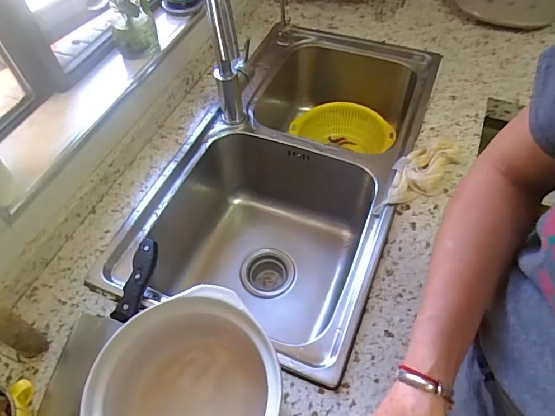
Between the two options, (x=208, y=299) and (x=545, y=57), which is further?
(x=208, y=299)

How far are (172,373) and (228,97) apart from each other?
50.1cm

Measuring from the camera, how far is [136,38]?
2.414 feet

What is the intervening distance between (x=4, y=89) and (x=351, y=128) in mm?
735

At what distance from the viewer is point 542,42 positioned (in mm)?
938

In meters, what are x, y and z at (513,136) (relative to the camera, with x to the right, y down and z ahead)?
(0.212, -0.064, 0.368)

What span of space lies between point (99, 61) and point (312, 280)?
58.5 centimetres

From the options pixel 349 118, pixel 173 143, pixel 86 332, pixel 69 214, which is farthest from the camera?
pixel 349 118

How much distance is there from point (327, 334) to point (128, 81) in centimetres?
58.2

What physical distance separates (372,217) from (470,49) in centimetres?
52.7

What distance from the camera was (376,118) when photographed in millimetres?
981

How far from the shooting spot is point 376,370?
0.53m

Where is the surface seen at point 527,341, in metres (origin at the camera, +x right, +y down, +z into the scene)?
(0.191, 0.102, 0.314)

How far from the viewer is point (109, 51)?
737 mm

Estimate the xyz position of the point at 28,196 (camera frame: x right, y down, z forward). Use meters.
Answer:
(-0.357, -0.016, 0.585)

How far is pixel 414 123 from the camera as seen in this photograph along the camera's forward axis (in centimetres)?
80.4

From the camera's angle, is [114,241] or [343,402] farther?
[114,241]

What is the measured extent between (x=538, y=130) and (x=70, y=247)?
643mm

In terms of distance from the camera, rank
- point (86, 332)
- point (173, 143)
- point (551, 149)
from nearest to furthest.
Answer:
point (551, 149) < point (86, 332) < point (173, 143)

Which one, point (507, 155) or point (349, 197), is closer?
point (507, 155)

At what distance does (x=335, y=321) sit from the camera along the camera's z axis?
591mm

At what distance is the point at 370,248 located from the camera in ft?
2.12

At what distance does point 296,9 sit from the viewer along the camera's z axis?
102.9 centimetres
